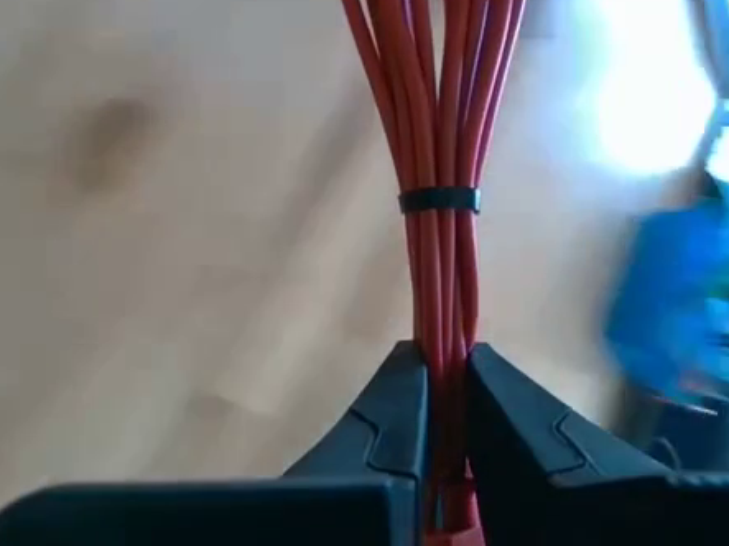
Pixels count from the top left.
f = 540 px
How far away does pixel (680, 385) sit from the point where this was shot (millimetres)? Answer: 418
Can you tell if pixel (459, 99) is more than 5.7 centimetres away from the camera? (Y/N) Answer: Y
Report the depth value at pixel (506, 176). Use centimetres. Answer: 30.5
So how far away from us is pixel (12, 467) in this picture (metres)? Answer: 0.162
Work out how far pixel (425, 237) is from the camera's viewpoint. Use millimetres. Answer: 98
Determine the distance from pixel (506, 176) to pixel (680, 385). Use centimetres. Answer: 25.7
